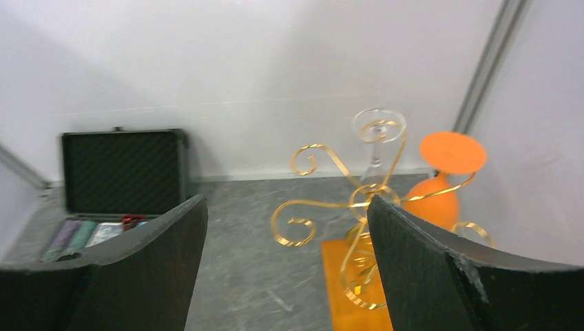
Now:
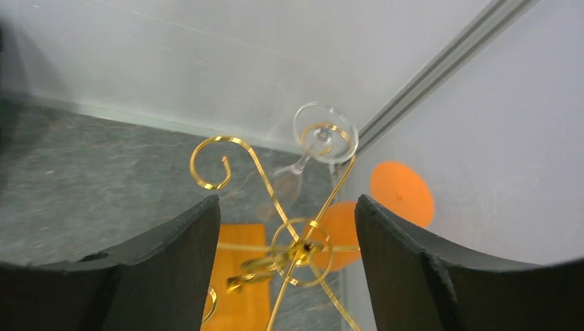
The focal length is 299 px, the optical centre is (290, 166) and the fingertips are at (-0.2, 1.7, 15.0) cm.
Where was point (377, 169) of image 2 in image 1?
[427, 138]
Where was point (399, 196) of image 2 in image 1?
[449, 154]
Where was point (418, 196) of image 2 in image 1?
[469, 150]
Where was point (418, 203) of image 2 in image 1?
[469, 156]
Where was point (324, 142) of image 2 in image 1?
[379, 132]
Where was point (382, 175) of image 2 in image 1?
[432, 142]
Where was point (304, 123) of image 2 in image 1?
[361, 124]
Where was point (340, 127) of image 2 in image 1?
[387, 119]
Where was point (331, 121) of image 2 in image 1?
[379, 117]
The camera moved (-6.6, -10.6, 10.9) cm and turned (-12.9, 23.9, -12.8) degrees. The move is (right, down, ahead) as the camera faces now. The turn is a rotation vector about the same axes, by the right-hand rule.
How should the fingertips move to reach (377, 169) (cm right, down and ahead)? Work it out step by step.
Match in image 1: (427, 138)
Lens distortion: small
Corrected for the turn = (427, 138) rotated by (12.9, -23.9, 12.8) degrees = (306, 90)
Disparity in y = 90 - 169 = -79 px
Pixels from centre = 90 - 166 = -76 px
Depth = (focal length * move down - pixels from centre * move ahead) / disparity = (299 * (-10.6) - (-76) * 10.9) / (-79) = (-3169.4 - (-828.4)) / (-79) = -2341 / (-79) = 29.6 cm
Right of the camera = (x - centre x) * depth / focal length = (377 - 290) * 29.6 / 299 = 8.6 cm
Down from the camera = (y - centre y) * depth / focal length = (169 - 166) * 29.6 / 299 = 0.3 cm
From the fingertips = (right, down, depth) - fingertips = (8.6, 0.3, 29.6) - (-0.2, 1.7, 15.0) = (8.8, -1.4, 14.6) cm
Between the fingers? no
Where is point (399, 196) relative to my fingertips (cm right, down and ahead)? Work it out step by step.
Match in image 1: (449, 154)
Lens distortion: small
Corrected for the turn = (449, 154) rotated by (12.9, -23.9, 12.8) degrees = (320, 109)
Disparity in y = 109 - 196 = -87 px
Pixels from centre = 109 - 166 = -57 px
Depth = (focal length * move down - pixels from centre * move ahead) / disparity = (299 * (-10.6) - (-57) * 10.9) / (-87) = (-3169.4 - (-621.3)) / (-87) = -2548.1 / (-87) = 29.3 cm
Right of the camera = (x - centre x) * depth / focal length = (399 - 290) * 29.3 / 299 = 10.7 cm
Down from the camera = (y - centre y) * depth / focal length = (196 - 166) * 29.3 / 299 = 2.9 cm
From the fingertips = (right, down, depth) - fingertips = (10.7, 2.9, 29.3) - (-0.2, 1.7, 15.0) = (10.9, 1.2, 14.3) cm
Between the fingers? no
